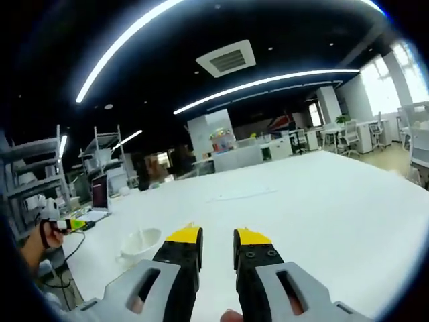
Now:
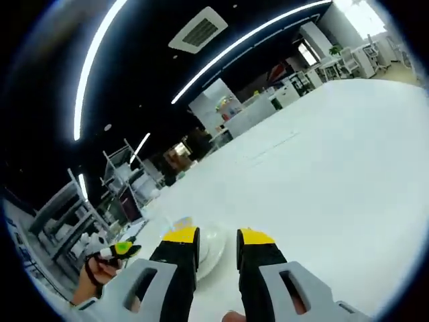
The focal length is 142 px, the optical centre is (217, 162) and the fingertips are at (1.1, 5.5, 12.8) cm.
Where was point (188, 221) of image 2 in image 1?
[156, 232]
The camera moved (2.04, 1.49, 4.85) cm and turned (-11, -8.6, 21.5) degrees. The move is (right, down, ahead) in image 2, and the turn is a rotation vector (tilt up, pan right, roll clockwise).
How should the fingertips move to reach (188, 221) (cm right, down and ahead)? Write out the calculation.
Match in image 1: (156, 232)
Lens distortion: too large to triangulate
Depth ~ 24.2 cm
Right of the camera ~ -5.4 cm
Down from the camera ~ 10.8 cm
From the fingertips = (right, down, depth) - fingertips = (-5.4, 10.8, 24.2) - (1.1, 5.5, 12.8) = (-6.5, 5.3, 11.4) cm
Would the fingertips close on that exact spot? no
